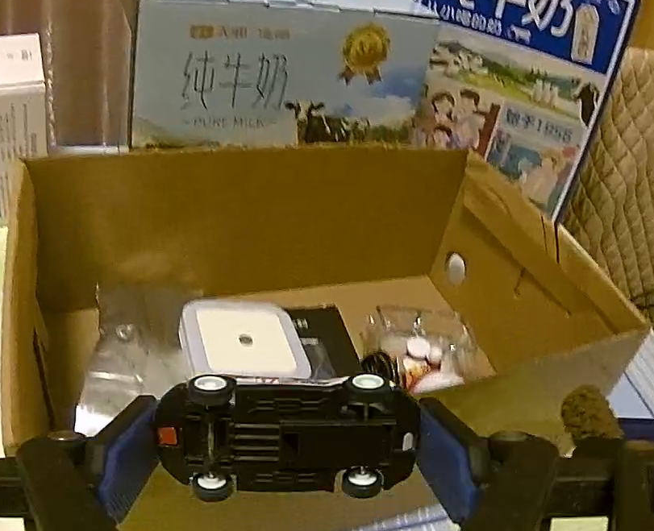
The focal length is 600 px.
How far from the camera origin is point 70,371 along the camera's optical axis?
36.7 cm

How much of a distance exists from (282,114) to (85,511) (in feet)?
1.56

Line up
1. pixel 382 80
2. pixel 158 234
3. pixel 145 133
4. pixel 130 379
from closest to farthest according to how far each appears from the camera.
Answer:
1. pixel 130 379
2. pixel 158 234
3. pixel 145 133
4. pixel 382 80

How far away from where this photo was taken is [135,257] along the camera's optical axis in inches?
15.84

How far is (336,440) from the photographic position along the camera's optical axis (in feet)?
0.46

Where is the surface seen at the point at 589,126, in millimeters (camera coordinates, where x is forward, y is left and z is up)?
(583, -278, 145)

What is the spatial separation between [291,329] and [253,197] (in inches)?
4.42

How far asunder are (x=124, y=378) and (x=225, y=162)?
15.9 cm

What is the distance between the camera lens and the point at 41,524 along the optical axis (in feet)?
0.23

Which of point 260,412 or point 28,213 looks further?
point 28,213

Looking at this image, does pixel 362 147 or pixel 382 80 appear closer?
pixel 362 147

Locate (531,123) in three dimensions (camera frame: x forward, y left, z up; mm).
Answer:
(598, -217, 148)

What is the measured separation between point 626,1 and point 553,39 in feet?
0.29

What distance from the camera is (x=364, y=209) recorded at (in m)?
0.45

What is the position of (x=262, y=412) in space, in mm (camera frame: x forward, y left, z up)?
(138, 15, -34)

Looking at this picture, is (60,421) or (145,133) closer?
(60,421)

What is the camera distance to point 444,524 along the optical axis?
0.34 m

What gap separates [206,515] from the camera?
0.810ft

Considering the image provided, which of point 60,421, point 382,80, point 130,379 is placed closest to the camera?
point 130,379

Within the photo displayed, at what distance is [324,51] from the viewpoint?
0.49 metres

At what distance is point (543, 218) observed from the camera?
392mm

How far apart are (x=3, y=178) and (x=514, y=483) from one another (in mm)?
475

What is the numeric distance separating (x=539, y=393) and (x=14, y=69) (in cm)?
44.7
